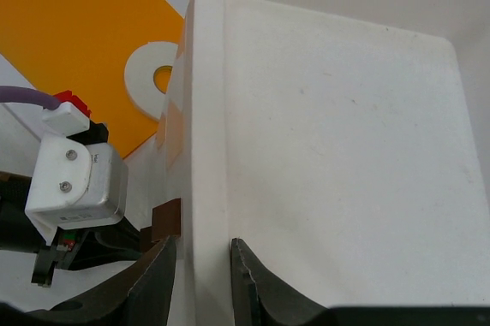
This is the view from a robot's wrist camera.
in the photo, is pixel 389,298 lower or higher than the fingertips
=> Lower.
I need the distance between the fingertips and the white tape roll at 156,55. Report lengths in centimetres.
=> 34.2 cm.
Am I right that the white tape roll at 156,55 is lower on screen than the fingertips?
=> No.
